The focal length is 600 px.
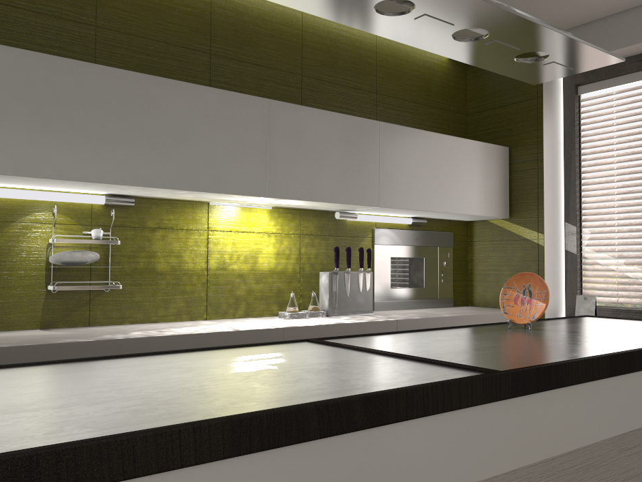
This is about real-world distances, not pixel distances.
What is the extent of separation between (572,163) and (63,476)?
3.39 m

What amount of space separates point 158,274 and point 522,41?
68.8 inches

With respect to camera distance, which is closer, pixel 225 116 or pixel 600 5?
pixel 225 116

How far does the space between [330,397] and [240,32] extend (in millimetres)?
2368

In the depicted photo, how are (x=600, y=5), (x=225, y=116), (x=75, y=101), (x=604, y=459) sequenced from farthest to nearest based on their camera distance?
(x=600, y=5) → (x=225, y=116) → (x=75, y=101) → (x=604, y=459)

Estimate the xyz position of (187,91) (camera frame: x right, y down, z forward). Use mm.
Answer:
(-530, -594, 2400)

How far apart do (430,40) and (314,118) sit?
1.10m

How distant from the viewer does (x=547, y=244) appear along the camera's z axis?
3472 mm

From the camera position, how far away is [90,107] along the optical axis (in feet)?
7.14

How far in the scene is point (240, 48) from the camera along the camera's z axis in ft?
9.62

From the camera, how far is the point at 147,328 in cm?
243

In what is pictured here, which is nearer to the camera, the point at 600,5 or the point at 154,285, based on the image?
the point at 154,285

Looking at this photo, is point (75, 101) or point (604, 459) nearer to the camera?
point (604, 459)

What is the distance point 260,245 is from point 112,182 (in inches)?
36.0

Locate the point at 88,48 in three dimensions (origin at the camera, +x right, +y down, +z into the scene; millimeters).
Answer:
(-959, -795, 2504)

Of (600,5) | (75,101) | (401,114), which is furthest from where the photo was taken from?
(401,114)

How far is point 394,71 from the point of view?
3549 mm

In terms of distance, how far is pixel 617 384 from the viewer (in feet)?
4.75

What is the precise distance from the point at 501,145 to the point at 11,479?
3479 mm

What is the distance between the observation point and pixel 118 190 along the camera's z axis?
2.40 meters

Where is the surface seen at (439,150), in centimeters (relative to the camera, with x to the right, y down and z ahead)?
(65, -49, 328)

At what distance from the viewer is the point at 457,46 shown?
177 centimetres

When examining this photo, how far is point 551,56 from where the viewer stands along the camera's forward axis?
1.85m
